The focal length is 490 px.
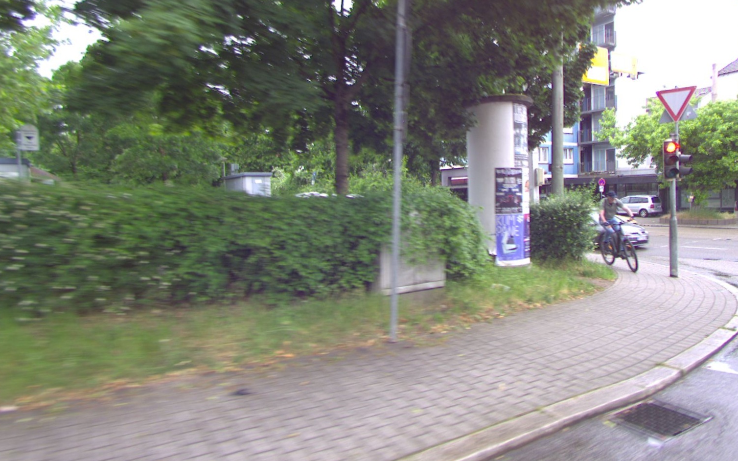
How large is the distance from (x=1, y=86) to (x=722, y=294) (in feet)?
64.1

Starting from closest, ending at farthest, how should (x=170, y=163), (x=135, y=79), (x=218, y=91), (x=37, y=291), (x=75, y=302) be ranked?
1. (x=37, y=291)
2. (x=75, y=302)
3. (x=135, y=79)
4. (x=218, y=91)
5. (x=170, y=163)

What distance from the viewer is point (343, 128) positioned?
861 cm

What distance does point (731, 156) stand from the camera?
26.4 m

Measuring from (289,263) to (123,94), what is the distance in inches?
105

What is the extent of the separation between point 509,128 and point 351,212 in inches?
160

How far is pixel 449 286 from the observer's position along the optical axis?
7.01 metres

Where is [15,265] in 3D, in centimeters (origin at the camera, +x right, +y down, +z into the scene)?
(-331, 31, 482)

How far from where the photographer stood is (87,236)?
5061 millimetres

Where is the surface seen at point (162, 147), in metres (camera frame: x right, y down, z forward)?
(-11.55, -4.53, 28.08)

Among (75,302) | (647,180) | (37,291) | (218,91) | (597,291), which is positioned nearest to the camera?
(37,291)

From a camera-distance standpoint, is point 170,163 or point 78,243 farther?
point 170,163

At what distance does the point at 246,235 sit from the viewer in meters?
5.80

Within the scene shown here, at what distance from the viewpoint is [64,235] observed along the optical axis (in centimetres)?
502

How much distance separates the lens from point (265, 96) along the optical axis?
216 inches

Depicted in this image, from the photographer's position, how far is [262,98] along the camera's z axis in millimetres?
5523

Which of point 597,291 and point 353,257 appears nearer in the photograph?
point 353,257

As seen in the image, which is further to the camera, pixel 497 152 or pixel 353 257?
pixel 497 152

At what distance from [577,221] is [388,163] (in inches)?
508

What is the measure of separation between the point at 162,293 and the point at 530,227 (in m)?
8.01

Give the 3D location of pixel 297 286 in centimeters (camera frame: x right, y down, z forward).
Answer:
(-91, 68, 632)

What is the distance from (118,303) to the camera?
5.99 m

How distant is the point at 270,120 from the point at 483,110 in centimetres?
399
